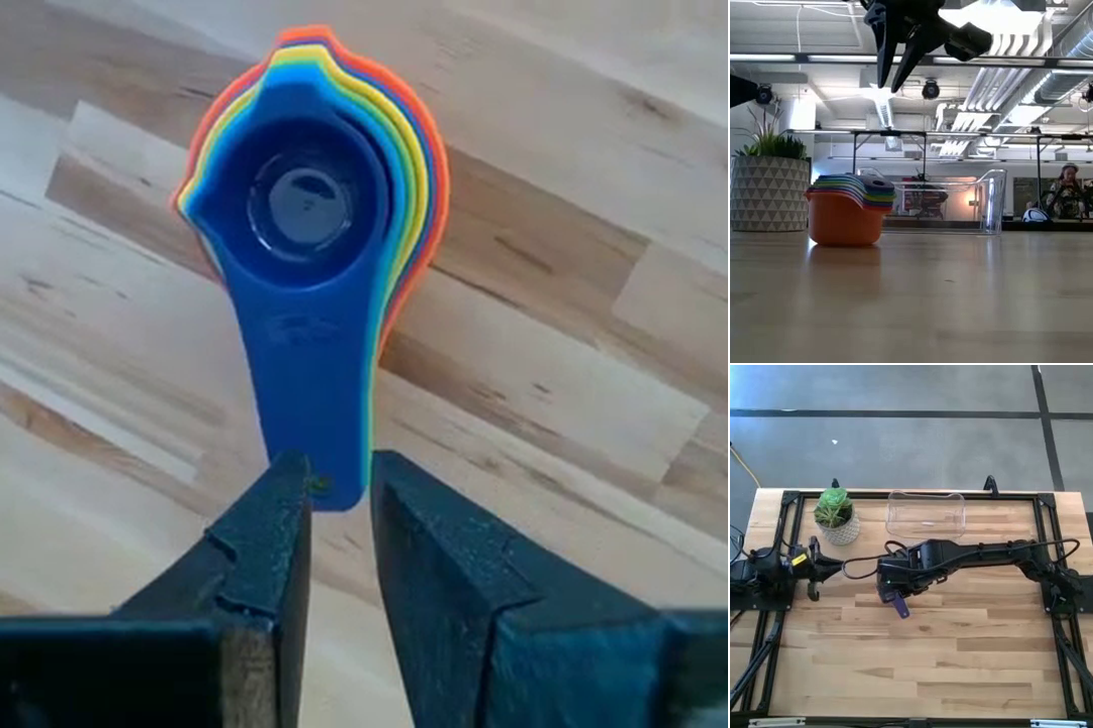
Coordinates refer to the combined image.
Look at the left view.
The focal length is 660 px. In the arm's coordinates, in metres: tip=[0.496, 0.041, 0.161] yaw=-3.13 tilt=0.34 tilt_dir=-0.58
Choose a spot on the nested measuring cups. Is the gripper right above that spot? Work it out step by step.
Nested measuring cups: pixel (314, 203)
Spot straight below the gripper: (424, 346)
Gap right in the picture: about -0.031 m
Gap up in the picture: about 0.052 m
Picture right, in the arm's axes = (cos(yaw), sin(yaw)) = (cos(-3.13), sin(-3.13)) = (-1.000, -0.012)
Picture up, in the arm's axes = (-sin(yaw), cos(yaw)) = (0.012, -1.000)
Move = gap right * picture right + gap up * picture up = -0.031 * (-1.000, -0.012) + 0.052 * (0.012, -1.000) = (0.032, -0.052) m
Target = tip + move = (0.496, 0.041) + (0.032, -0.052) = (0.528, -0.011) m
Distance to move = sqrt(0.032^2 + (-0.052)^2) = 0.061 m
Lined up (within 0.02 m)? 0.061 >= 0.02, so no
